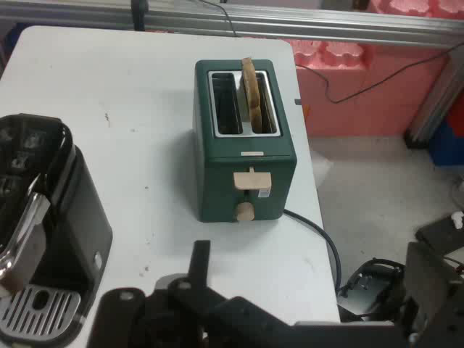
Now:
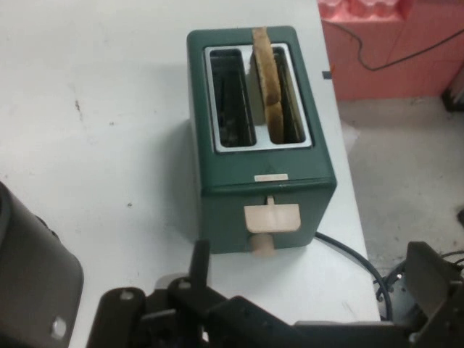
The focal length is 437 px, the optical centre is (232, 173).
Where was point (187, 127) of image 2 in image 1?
[191, 135]
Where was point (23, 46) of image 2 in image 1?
[63, 72]
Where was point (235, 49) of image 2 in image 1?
[229, 73]
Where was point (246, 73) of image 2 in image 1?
[237, 89]
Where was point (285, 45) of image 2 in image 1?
[264, 72]
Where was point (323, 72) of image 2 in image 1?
[295, 100]
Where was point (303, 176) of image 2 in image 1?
[274, 154]
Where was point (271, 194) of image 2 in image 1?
[252, 165]
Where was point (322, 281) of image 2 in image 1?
[290, 243]
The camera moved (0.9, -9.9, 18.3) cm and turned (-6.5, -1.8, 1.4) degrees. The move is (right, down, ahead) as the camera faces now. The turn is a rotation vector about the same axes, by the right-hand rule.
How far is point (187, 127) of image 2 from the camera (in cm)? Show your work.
Match in image 1: (191, 135)
Lens distortion: small
Without the rotation = (191, 135) rotated by (6.5, 1.8, -1.4) degrees = (203, 85)
Parallax in y = 85 - 127 = -42 px
Pixels from centre = 85 - 173 = -88 px
Depth = (focal length * move down - pixels from centre * move ahead) / parallax = (437 * (-9.9) - (-88) * 18.3) / (-42) = (-4326.3 - (-1610.4)) / (-42) = -2715.9 / (-42) = 64.7 cm
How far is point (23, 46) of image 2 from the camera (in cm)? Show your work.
Match in image 1: (63, 72)
Lens distortion: small
Without the rotation = (63, 72) rotated by (6.5, 1.8, -1.4) degrees = (70, 24)
Parallax in x = 70 - 23 = 47 px
Pixels from centre = 70 - 232 = -162 px
Depth = (focal length * move right - pixels from centre * move ahead) / parallax = (437 * 0.9 - (-162) * 18.3) / 47 = (393.3 - (-2964.6)) / 47 = 3357.9 / 47 = 71.4 cm
